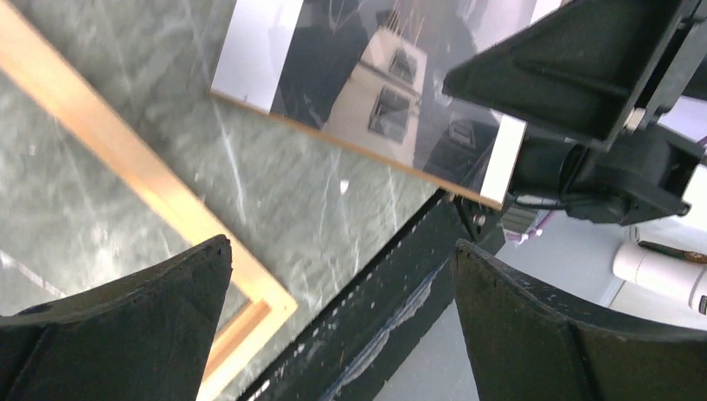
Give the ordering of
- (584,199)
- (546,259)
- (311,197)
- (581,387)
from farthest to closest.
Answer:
(546,259), (584,199), (311,197), (581,387)

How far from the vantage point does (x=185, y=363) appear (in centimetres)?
10.9

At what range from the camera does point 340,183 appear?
0.29 metres

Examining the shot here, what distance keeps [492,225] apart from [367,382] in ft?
0.69

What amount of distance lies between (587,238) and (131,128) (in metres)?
0.65

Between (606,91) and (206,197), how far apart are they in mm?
215

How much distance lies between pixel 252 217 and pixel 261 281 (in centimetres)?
4.3

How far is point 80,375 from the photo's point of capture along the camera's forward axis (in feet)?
0.22

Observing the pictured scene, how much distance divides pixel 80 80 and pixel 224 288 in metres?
0.12

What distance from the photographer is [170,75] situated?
203 mm

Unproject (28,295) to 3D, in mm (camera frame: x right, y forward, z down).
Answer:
(-164, 188, 48)

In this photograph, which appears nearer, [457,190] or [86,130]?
[86,130]

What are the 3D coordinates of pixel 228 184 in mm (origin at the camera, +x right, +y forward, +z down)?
(-79, 236, -10)

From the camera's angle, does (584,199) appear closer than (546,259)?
Yes

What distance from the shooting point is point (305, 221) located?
0.905 ft

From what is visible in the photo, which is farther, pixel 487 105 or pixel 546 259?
pixel 546 259

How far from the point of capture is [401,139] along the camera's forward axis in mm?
297

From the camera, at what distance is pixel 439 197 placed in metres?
0.36

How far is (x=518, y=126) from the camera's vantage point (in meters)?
0.38

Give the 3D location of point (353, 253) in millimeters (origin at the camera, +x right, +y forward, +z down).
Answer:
(0, 310, 44)

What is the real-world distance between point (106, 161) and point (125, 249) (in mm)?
52

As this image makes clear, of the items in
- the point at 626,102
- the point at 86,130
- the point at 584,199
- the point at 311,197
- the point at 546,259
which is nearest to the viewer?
the point at 626,102

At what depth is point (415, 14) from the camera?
28.3 centimetres
